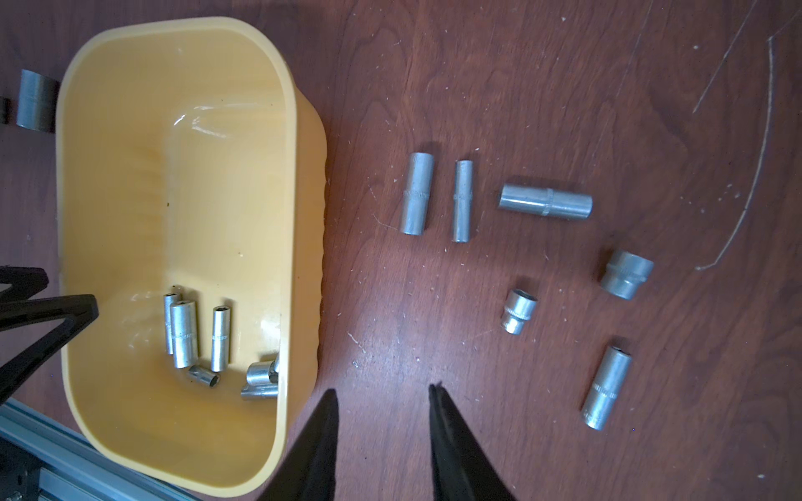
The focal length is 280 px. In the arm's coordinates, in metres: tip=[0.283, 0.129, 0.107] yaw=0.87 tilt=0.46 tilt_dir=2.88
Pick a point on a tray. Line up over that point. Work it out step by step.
Tray: at (299, 142)
Going straight down, the gripper lands at: (422, 319)
Gap right in the picture ≈ -0.056 m
Gap up in the picture ≈ 0.096 m
Picture right, in the arm's axes = (cos(yaw), sin(yaw)) = (cos(0.87), sin(0.87)) = (0.645, 0.764)
Picture up, in the arm's axes = (-sin(yaw), cos(yaw)) = (-0.764, 0.645)
Move = gap right × picture right + gap up × picture up = -0.056 × (0.645, 0.764) + 0.096 × (-0.764, 0.645) = (-0.109, 0.019) m
Target = tip + move = (0.283, 0.129) + (-0.109, 0.019) = (0.174, 0.148) m
Length of the move = √((-0.109)² + 0.019²) = 0.111 m
Lined up already (within 0.02 m)? 0.111 ≥ 0.02, so no
